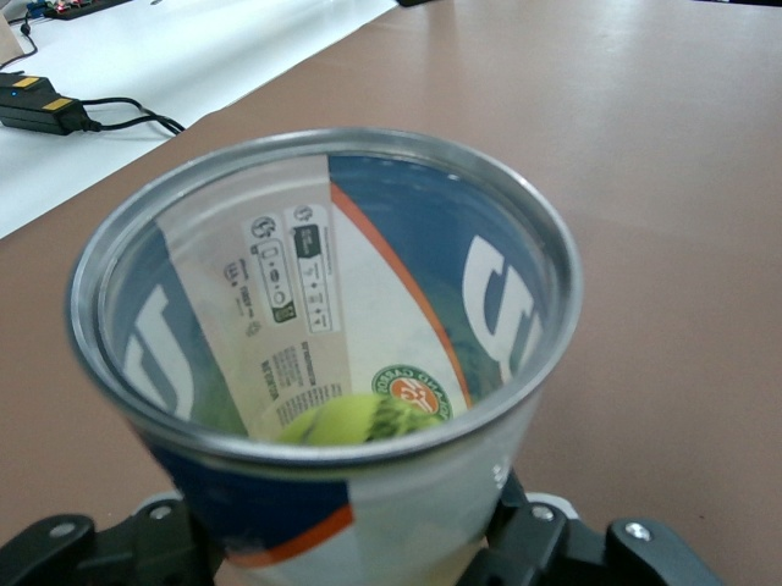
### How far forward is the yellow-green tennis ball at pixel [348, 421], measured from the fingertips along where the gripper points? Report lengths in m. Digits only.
0.021

